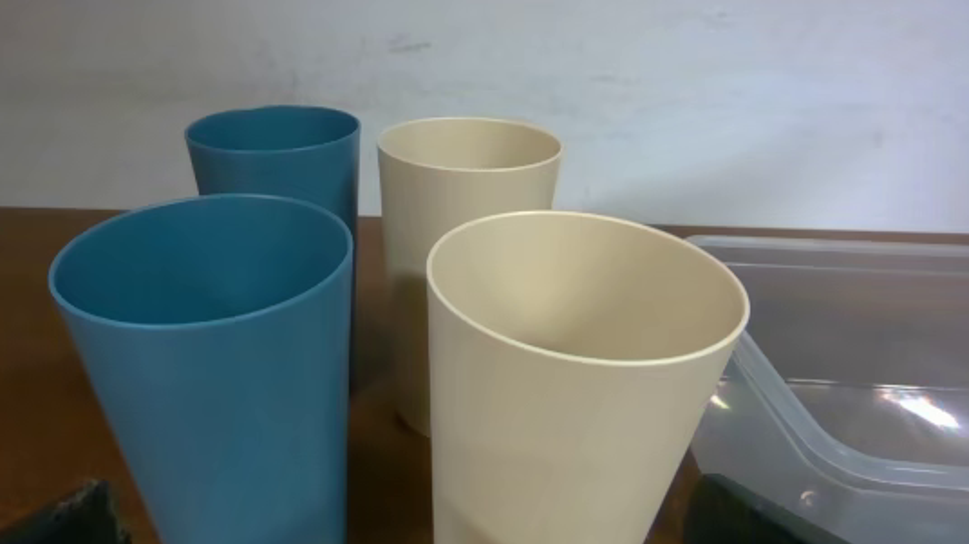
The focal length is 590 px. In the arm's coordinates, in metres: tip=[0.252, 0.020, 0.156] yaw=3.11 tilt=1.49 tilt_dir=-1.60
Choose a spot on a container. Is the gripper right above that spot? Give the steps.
Container: at (872, 472)
Where the gripper would land: below the picture
Gap right in the picture ≈ 0.165 m
Gap up in the picture ≈ 0.082 m
Picture right, in the arm's axes = (cos(yaw), sin(yaw)) = (cos(3.11), sin(3.11)) = (-1.000, 0.032)
Picture up, in the arm's axes = (-sin(yaw), cos(yaw)) = (-0.032, -1.000)
Move = gap right · picture right + gap up · picture up = 0.165 · (-1.000, 0.032) + 0.082 · (-0.032, -1.000) = (-0.168, -0.077) m
Goal = tip + move = (0.252, 0.020) + (-0.168, -0.077) = (0.084, -0.057) m
Distance to move = √((-0.168)² + (-0.077)²) = 0.185 m
Lined up (within 0.02 m)? 0.185 ≥ 0.02, so no
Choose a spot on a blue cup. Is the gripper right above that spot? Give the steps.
Blue cup: at (310, 149)
Where the gripper would land: below the picture
Gap right in the picture ≈ -0.047 m
Gap up in the picture ≈ 0.208 m
Picture right, in the arm's axes = (cos(yaw), sin(yaw)) = (cos(3.11), sin(3.11)) = (-1.000, 0.032)
Picture up, in the arm's axes = (-sin(yaw), cos(yaw)) = (-0.032, -1.000)
Move = gap right · picture right + gap up · picture up = -0.047 · (-1.000, 0.032) + 0.208 · (-0.032, -1.000) = (0.040, -0.210) m
Goal = tip + move = (0.252, 0.020) + (0.040, -0.210) = (0.292, -0.190) m
Distance to move = √(0.040² + (-0.210)²) = 0.214 m
Lined up (within 0.02 m)? 0.214 ≥ 0.02, so no
